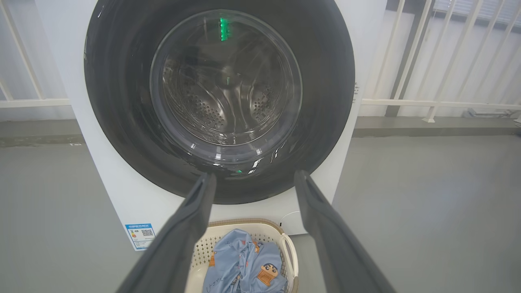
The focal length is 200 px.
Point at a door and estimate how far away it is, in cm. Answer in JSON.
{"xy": [122, 101], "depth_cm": 34.0}
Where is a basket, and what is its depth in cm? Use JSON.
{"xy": [267, 232], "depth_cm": 51.3}
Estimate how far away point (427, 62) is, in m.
1.23
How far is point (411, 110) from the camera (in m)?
1.47
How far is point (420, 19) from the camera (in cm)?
108.9
